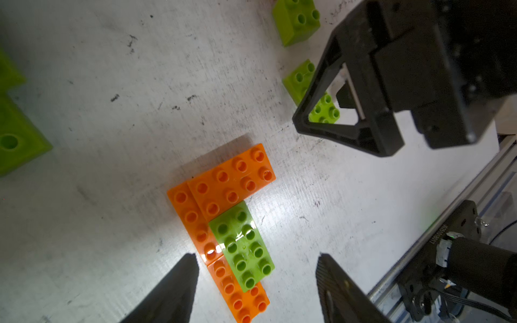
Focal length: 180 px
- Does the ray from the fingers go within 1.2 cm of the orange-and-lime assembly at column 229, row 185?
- no
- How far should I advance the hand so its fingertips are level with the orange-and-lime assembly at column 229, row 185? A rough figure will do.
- Around 5 cm to go.
